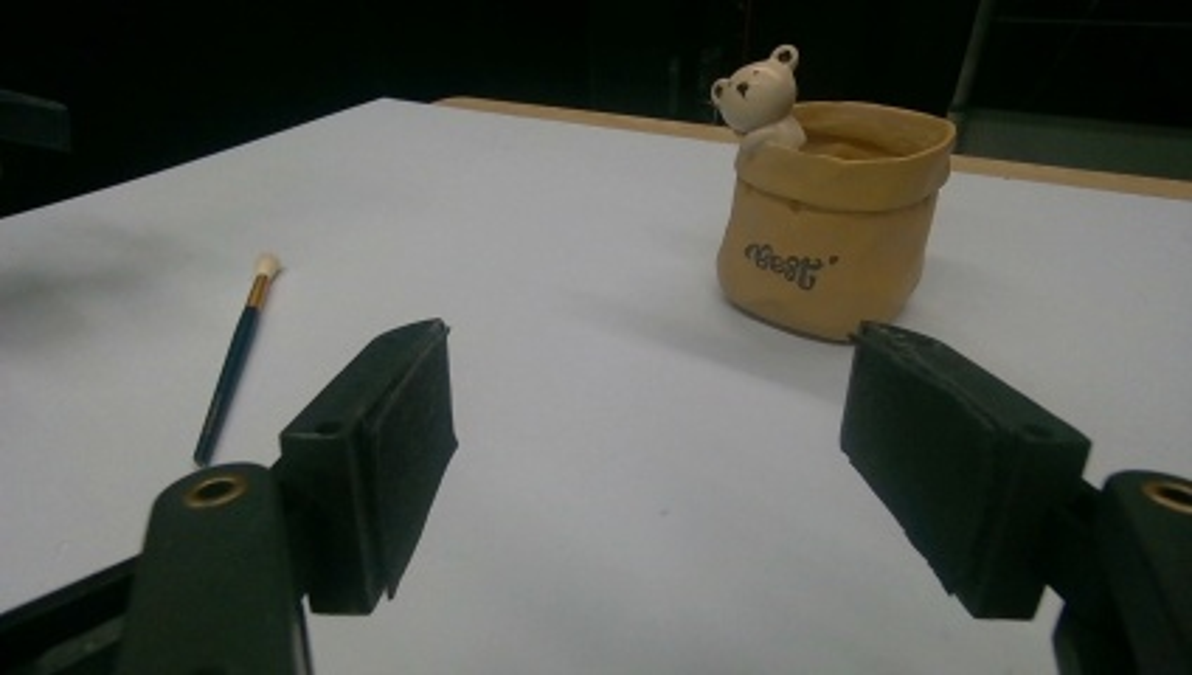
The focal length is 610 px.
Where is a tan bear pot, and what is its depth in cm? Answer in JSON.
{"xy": [833, 201], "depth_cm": 21.5}
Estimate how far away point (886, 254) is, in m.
0.223
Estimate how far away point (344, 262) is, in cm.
34.9
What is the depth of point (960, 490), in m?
0.073
